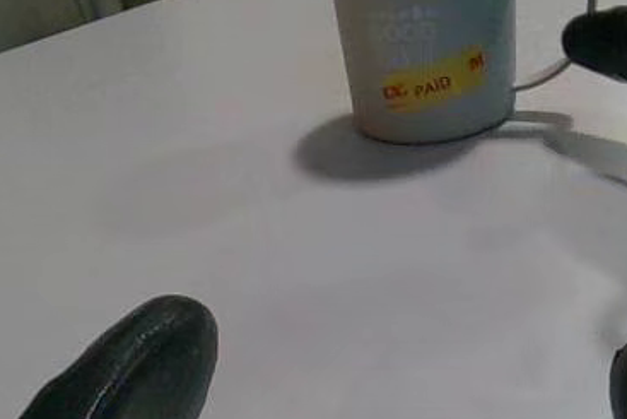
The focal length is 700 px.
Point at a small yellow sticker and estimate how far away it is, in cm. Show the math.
Location: (414, 89)
Edges: (384, 99), (484, 65)
Apparent size = sqrt((484 - 384)^2 + (99 - 65)^2) = 106 px
Actual size: about 4.4 cm
Distance = focal length * actual size / apparent size = 700 * 4.4 / 106 = 29.1 cm
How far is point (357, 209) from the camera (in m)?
0.27
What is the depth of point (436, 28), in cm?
27.8
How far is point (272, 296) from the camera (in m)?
0.23
